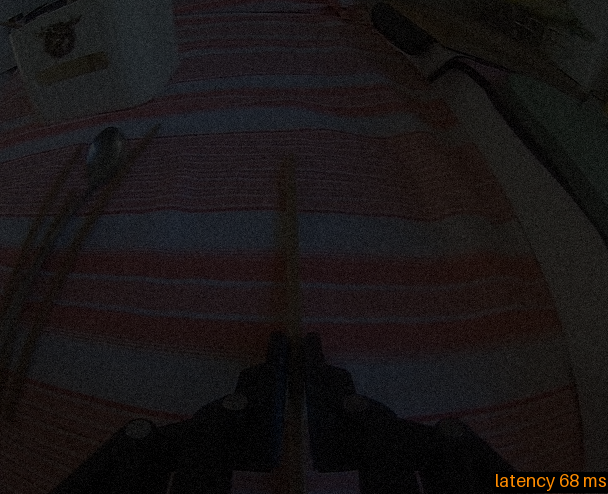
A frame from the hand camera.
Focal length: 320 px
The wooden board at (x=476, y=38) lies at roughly 25.0 cm from the camera.
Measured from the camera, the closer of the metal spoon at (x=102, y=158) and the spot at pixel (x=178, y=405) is the spot at pixel (x=178, y=405).
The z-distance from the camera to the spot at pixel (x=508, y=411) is 10.2 cm.
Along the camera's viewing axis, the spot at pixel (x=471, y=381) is 11.3 cm out.
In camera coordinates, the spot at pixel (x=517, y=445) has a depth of 9.2 cm.
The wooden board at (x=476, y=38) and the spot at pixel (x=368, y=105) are 17.7 cm apart.
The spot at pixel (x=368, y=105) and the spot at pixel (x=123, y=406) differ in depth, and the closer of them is the spot at pixel (x=123, y=406).
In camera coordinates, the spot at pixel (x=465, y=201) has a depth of 17.4 cm.
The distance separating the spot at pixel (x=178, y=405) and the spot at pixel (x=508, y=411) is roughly 14.0 cm.
